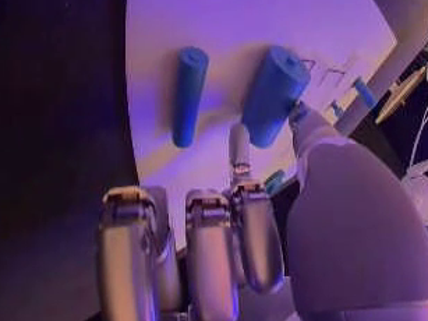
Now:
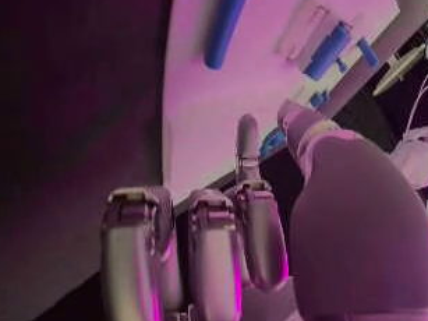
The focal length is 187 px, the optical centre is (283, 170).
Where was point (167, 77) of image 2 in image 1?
[139, 156]
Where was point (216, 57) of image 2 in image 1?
[185, 137]
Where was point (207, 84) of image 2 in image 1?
[185, 155]
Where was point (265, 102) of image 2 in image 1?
[256, 157]
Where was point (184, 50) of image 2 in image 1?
[152, 130]
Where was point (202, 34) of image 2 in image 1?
[169, 111]
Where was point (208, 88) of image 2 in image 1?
[187, 158]
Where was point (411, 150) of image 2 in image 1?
[418, 187]
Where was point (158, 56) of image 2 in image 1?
[125, 138]
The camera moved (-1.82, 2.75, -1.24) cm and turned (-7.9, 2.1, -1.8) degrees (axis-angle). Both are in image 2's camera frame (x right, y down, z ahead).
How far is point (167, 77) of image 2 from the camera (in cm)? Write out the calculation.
Same point in image 1: (139, 156)
Lens distortion: too large to triangulate
Estimated depth ≈ 10.9 cm
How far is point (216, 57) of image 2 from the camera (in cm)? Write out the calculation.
Same point in image 1: (185, 137)
Lens distortion: too large to triangulate
Estimated depth ≈ 10.8 cm
